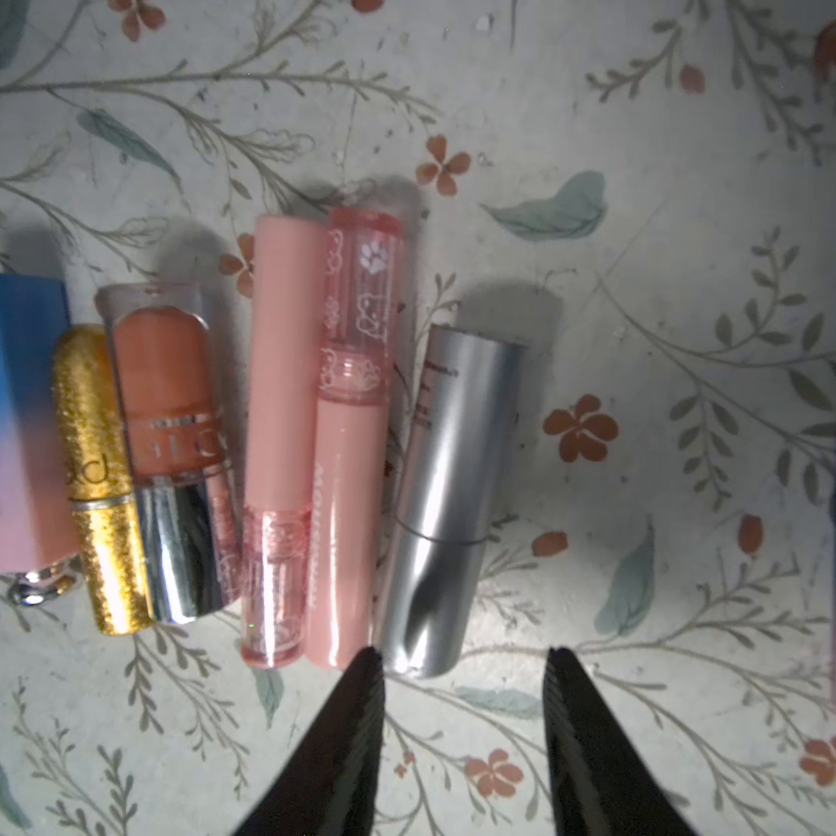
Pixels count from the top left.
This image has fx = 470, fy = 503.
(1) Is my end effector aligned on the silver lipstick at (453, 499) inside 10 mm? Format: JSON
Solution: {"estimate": false}
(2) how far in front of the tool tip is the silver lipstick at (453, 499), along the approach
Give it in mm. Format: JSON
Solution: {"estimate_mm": 21}
